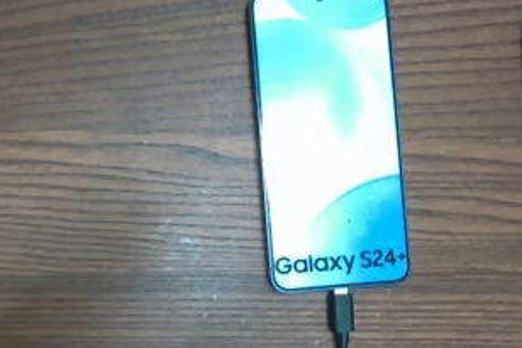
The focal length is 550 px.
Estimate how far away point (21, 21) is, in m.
0.285
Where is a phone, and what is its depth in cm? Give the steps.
Position in the image: (322, 34)
Edges: (259, 144), (397, 132)
Apparent size = sqrt((397 - 259)^2 + (144 - 132)^2) = 139 px
True size: about 7.5 cm
Distance from the camera = focal length * true size / apparent size = 550 * 7.5 / 139 = 29.7 cm
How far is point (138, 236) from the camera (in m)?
0.287
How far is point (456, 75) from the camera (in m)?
0.304
